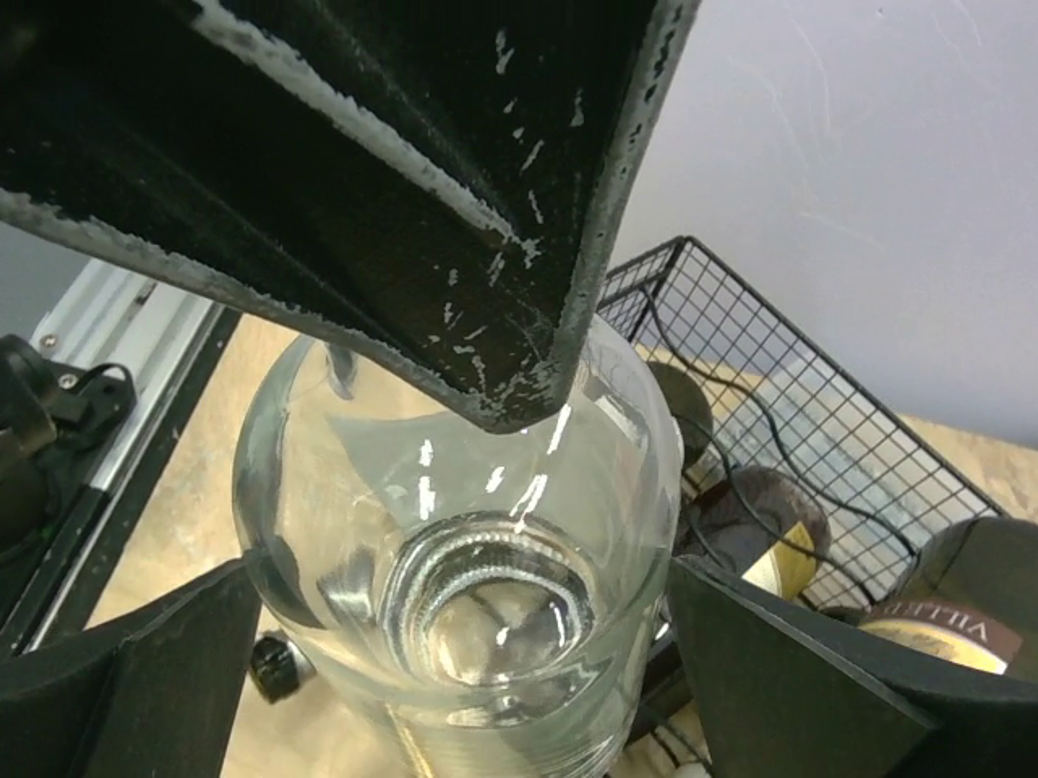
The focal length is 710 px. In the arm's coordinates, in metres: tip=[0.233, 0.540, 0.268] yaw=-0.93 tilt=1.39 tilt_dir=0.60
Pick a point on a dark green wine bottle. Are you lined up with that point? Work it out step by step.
Dark green wine bottle: pixel (1006, 603)
Going straight down, the gripper lands at: (465, 570)
Gap right in the picture ≈ 0.218 m
Gap up in the picture ≈ 0.033 m (measured parallel to the ground, though from here the point appears below the landing spot)
Picture right, in the arm's axes = (cos(yaw), sin(yaw)) = (cos(-0.93), sin(-0.93)) = (0.598, -0.802)
Picture up, in the arm's axes = (-sin(yaw), cos(yaw)) = (0.802, 0.598)
Move = gap right × picture right + gap up × picture up = 0.218 × (0.598, -0.802) + 0.033 × (0.802, 0.598) = (0.157, -0.155) m
New position = tip + move = (0.233, 0.540) + (0.157, -0.155) = (0.390, 0.385) m
Distance to move = √(0.157² + (-0.155)²) = 0.221 m
Lined up (within 0.02 m)? 0.221 ≥ 0.02, so no
